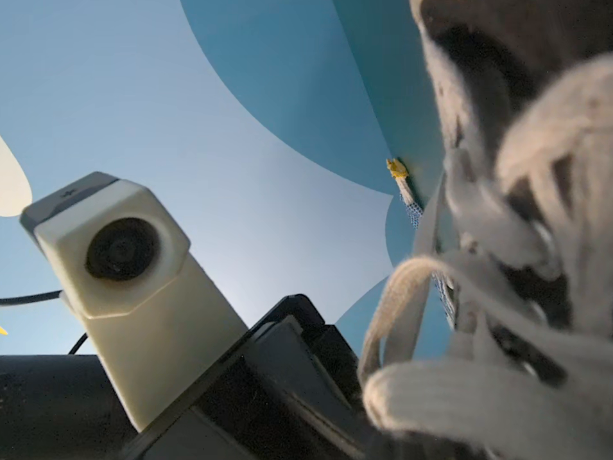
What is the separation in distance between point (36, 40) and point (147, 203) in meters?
0.640

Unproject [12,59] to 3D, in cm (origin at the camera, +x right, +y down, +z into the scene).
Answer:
(-39.1, -22.2, 66.9)

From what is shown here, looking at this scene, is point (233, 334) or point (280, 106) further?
point (280, 106)

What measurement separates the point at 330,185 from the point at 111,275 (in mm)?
580

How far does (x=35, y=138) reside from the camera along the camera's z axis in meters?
0.707

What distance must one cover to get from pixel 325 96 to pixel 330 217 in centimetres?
18.8

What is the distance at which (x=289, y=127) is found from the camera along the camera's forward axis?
26.89 inches

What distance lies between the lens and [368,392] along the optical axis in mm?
96

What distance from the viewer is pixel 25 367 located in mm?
222

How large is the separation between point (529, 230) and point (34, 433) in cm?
21.9

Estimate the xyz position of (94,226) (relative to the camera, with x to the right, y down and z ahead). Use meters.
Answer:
(-0.061, -0.002, 0.144)

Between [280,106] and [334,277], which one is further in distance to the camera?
[334,277]

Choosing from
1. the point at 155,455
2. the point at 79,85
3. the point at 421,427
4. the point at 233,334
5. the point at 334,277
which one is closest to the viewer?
the point at 421,427

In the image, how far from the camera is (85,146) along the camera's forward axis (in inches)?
27.86

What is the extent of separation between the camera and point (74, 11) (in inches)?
25.32

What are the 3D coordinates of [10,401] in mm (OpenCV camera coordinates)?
(-117, 65, 209)

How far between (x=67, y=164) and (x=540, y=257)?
30.17 inches

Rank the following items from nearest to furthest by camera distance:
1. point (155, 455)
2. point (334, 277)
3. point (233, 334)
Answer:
1. point (155, 455)
2. point (233, 334)
3. point (334, 277)

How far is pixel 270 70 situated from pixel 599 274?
0.656 metres

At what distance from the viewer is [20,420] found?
8.18 inches

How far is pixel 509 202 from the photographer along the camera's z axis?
0.201 ft

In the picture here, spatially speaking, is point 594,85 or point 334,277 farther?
point 334,277

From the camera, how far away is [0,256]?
77.2 centimetres
